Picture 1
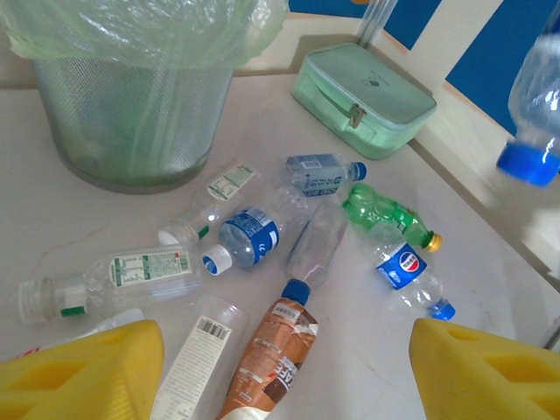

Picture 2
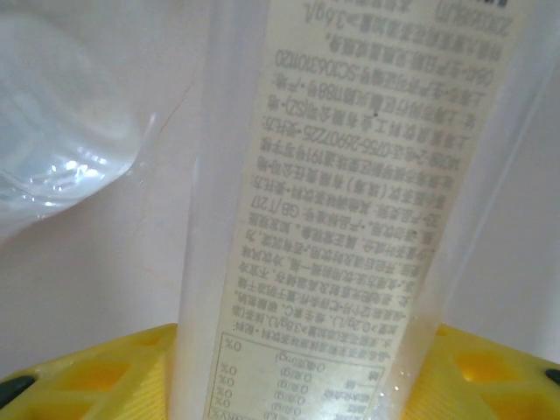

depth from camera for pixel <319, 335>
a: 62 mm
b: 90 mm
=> a
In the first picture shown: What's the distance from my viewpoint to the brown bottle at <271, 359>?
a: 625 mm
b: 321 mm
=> b
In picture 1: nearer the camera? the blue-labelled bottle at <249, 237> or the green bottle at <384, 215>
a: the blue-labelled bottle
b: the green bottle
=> a
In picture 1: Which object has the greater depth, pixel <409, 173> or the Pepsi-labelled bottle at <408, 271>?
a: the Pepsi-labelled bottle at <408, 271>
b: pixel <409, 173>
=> b
